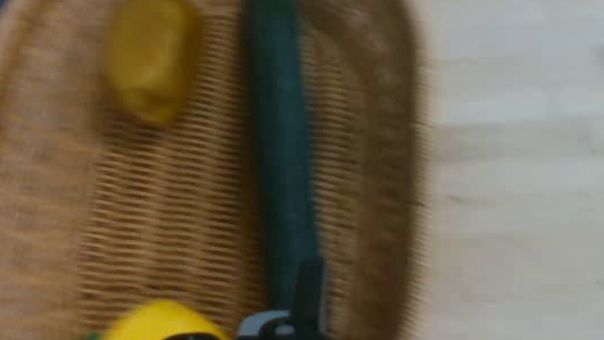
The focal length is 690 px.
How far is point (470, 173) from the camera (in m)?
0.430
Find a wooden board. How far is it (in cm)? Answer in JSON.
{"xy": [576, 42], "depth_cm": 45.3}
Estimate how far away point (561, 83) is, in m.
0.445
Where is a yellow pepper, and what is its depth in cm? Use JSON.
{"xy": [152, 38], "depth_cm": 41.3}
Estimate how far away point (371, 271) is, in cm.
40.3
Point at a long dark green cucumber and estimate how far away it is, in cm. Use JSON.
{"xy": [289, 237], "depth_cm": 39.0}
